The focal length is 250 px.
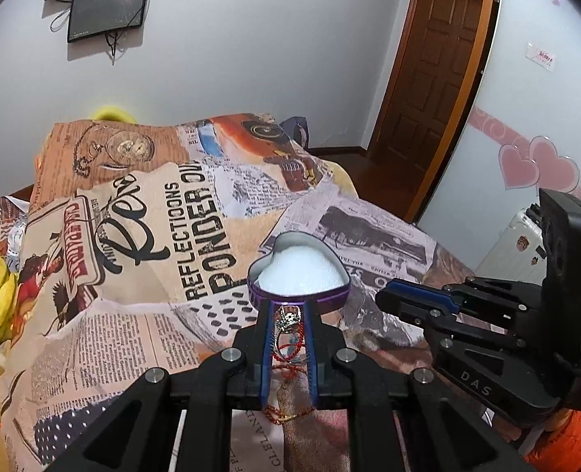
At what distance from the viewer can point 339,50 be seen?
1.433 m

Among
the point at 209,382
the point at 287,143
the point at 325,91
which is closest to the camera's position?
the point at 209,382

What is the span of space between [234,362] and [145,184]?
14.49 inches

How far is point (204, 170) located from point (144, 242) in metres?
0.182

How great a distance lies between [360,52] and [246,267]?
2001 millimetres

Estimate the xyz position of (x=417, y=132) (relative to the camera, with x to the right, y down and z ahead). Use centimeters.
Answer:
(100.3, -82.8, 169.4)

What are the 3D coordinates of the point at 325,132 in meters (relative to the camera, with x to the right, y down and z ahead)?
(0.284, -0.847, 1.931)

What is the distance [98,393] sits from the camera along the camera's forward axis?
0.116m

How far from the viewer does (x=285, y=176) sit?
49.7 cm

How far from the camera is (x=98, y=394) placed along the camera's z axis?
116 millimetres

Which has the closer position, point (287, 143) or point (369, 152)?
point (287, 143)

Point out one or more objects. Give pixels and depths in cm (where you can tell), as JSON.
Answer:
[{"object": "silver ring", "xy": [287, 321]}, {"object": "purple heart-shaped tin", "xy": [301, 284], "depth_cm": 24.7}, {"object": "bedspread", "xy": [159, 241], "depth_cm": 29.0}, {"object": "door", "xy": [437, 61], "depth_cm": 130.7}, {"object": "red cord bracelet", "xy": [290, 350]}]

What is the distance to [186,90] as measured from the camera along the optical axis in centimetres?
114.6

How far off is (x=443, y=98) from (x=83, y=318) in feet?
6.919

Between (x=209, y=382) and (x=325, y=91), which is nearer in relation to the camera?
(x=209, y=382)

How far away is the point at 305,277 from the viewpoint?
25.5cm

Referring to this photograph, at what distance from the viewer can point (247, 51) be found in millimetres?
1165

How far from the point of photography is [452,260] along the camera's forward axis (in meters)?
0.351
